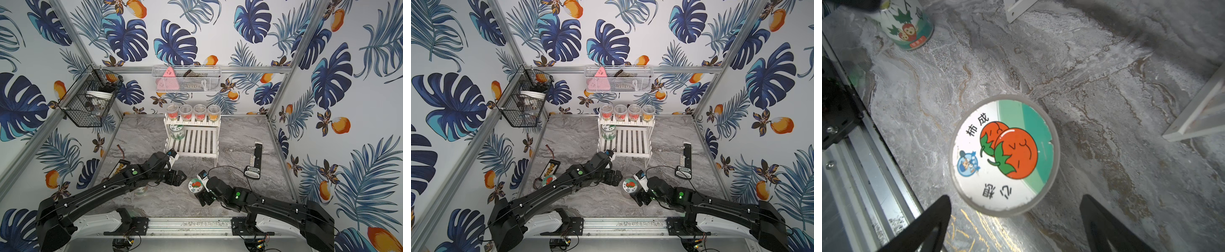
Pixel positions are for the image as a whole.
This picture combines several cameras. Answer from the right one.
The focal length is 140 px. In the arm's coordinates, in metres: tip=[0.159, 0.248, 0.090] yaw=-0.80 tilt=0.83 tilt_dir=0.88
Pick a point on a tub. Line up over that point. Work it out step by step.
Tub: at (1004, 153)
Spot straight below the gripper: (1018, 203)
Error right in the picture ~ -0.009 m
Error up in the picture ~ 0.031 m
Picture right, in the arm's axes = (cos(yaw), sin(yaw)) = (cos(-0.80), sin(-0.80)) = (0.697, -0.717)
Picture up, in the arm's axes = (-sin(yaw), cos(yaw)) = (0.717, 0.697)
Move = error right * picture right + error up * picture up = -0.009 * (0.697, -0.717) + 0.031 * (0.717, 0.697) = (0.016, 0.028) m
Goal = tip + move = (0.159, 0.248) + (0.016, 0.028) = (0.175, 0.276) m
Distance to move = sqrt(0.016**2 + 0.028**2) = 0.032 m
Lined up already (within 0.02 m)? 0.032 >= 0.02, so no
